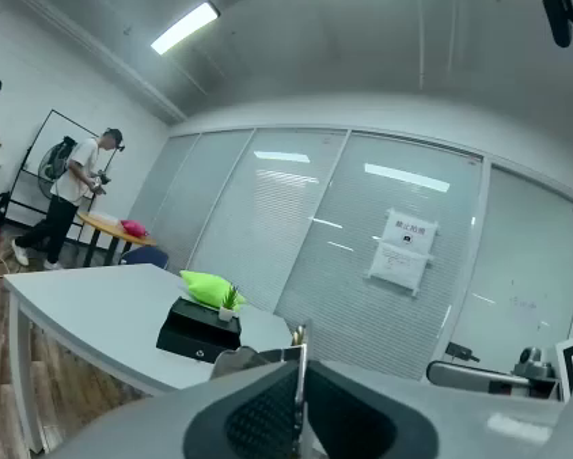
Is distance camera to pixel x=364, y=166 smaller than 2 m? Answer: Yep.
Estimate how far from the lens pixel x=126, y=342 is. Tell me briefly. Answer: Close to 0.4 m.
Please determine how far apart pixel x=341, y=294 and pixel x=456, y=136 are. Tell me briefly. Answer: Around 1.5 m.
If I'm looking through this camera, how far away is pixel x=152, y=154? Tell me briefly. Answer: Close to 3.3 m.
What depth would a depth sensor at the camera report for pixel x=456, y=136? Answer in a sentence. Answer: It's roughly 1.2 m from the lens.
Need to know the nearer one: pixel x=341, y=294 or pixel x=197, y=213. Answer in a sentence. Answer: The closer one is pixel x=341, y=294.
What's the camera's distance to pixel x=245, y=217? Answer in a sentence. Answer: I'd say 1.8 m.
